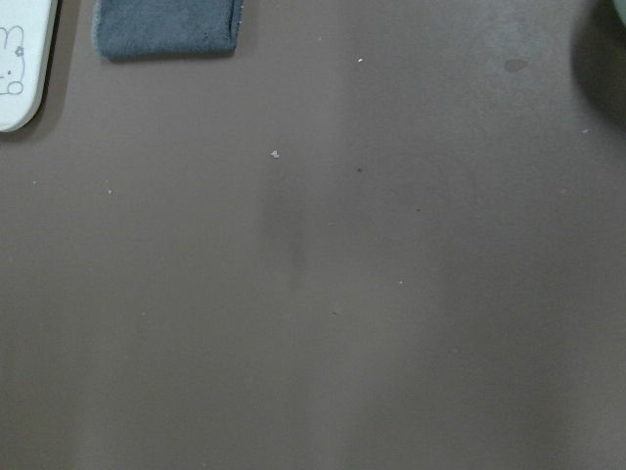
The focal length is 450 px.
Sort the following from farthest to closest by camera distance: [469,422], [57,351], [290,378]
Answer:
[57,351]
[290,378]
[469,422]

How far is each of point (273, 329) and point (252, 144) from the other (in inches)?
5.13

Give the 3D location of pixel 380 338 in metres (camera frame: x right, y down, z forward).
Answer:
(0.041, 0.066, 0.284)

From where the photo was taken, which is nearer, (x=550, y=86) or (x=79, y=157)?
(x=550, y=86)

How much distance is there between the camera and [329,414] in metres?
0.29

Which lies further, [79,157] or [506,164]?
[79,157]

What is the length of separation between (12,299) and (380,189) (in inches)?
12.61

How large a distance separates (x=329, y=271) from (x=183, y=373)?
131 mm

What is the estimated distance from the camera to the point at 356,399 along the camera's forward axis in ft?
0.94

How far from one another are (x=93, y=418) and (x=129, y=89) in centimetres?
25.7

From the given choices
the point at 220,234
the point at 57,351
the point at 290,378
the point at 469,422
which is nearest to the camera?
the point at 469,422

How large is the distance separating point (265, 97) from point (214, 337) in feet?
0.57

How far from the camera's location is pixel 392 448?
276mm

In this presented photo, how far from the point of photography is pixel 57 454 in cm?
35.3

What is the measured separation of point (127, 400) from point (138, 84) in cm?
24.3

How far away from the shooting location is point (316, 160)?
1.005ft

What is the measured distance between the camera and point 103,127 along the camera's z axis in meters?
0.36

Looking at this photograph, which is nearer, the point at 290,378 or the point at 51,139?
the point at 290,378

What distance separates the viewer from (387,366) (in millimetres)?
281

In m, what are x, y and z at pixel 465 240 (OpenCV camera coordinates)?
(0.091, 0.004, 0.273)

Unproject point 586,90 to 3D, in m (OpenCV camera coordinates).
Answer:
(0.157, -0.082, 0.260)

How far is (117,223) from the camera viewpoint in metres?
0.35

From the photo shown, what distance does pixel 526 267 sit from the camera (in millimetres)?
262
